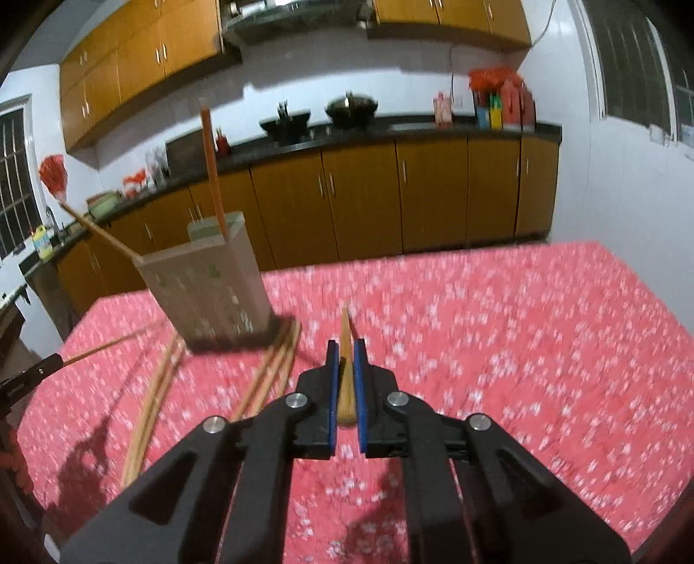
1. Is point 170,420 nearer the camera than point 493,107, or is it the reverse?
point 170,420
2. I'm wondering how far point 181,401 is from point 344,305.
9.2 inches
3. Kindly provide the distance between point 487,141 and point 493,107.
22.3 inches
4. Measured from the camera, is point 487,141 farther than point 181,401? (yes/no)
yes
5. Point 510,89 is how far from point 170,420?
81.9 inches
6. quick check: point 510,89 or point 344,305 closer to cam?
point 344,305
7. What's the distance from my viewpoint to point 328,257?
60.2 inches
